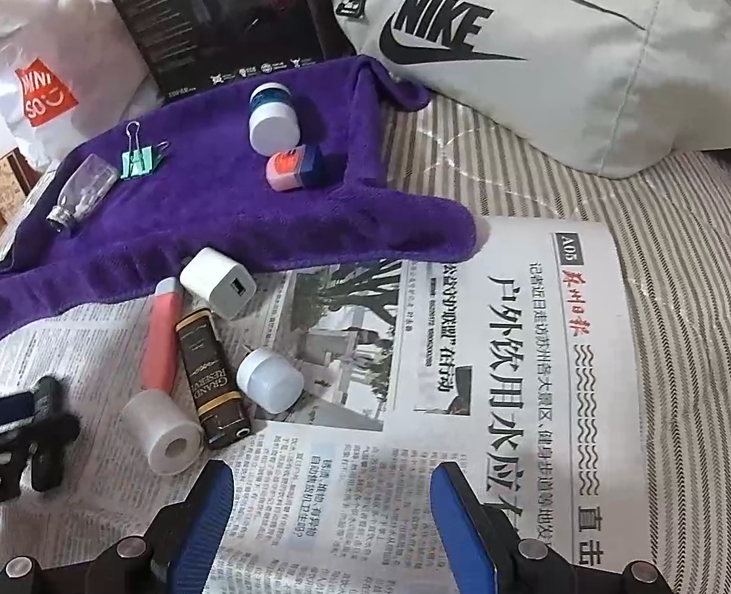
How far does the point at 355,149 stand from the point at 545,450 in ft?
0.600

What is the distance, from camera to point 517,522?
4.98 inches

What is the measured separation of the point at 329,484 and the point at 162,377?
4.06 inches

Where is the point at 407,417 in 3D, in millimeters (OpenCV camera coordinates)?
(18, 50, 162)

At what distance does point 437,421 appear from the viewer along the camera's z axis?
0.520ft

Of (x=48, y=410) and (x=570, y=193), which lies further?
(x=570, y=193)

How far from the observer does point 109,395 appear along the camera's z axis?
192 mm

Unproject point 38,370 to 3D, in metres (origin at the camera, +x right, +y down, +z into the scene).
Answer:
(-0.234, 0.042, 0.216)

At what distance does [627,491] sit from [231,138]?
36.4cm

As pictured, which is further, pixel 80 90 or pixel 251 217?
pixel 80 90

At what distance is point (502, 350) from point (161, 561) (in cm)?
15.3

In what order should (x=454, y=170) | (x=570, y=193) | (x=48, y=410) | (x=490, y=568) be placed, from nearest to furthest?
1. (x=490, y=568)
2. (x=48, y=410)
3. (x=570, y=193)
4. (x=454, y=170)

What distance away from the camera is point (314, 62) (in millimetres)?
382

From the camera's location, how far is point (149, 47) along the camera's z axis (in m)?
0.357

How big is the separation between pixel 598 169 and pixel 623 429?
0.176 m

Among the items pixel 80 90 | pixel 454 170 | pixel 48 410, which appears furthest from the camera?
pixel 80 90

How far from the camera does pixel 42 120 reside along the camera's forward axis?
33.5 cm

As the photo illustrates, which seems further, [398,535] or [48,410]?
[48,410]

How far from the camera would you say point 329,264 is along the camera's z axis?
216mm

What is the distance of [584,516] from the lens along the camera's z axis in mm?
122

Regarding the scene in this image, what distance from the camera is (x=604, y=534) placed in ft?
0.377

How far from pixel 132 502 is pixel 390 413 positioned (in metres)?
0.131

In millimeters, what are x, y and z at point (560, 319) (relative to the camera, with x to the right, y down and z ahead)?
(91, 7, 173)
